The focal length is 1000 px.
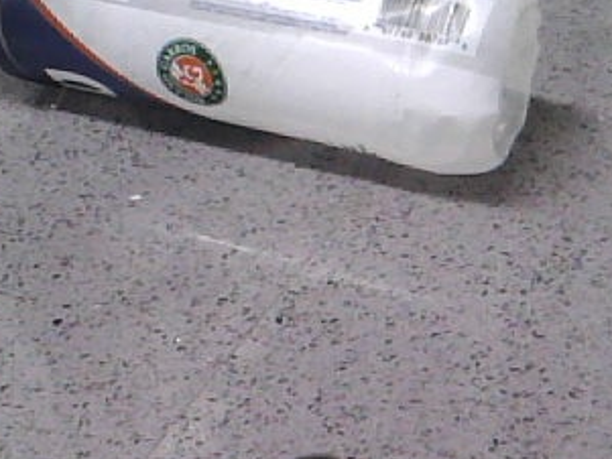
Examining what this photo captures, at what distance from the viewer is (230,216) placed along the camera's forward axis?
0.37m

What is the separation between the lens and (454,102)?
0.34 m

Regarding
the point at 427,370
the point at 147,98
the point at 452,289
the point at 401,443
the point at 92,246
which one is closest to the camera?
the point at 401,443

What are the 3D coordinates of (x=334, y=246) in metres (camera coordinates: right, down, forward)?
(0.010, 0.006, 0.353)

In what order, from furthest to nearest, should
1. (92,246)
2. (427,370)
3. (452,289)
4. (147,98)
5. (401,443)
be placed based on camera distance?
1. (147,98)
2. (92,246)
3. (452,289)
4. (427,370)
5. (401,443)

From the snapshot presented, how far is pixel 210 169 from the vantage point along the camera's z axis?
392mm

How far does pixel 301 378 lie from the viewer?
1.008 ft

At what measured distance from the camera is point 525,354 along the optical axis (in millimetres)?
310

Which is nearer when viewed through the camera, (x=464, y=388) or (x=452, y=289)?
(x=464, y=388)

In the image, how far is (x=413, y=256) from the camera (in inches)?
13.66

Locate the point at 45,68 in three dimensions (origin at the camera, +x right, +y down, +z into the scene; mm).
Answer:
(-105, -65, 407)

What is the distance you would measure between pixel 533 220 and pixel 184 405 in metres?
0.14

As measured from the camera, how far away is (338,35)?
34.8cm

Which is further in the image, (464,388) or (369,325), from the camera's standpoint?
(369,325)

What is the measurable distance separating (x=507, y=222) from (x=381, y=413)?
98 millimetres

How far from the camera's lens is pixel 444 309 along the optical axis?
0.33m

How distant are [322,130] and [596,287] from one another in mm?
112

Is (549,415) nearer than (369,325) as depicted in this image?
Yes

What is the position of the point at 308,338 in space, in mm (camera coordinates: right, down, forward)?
(1, 35, 321)

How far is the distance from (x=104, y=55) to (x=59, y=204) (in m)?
0.06

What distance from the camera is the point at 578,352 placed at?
1.017ft

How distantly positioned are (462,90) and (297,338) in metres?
0.10

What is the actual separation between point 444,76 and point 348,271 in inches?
2.86
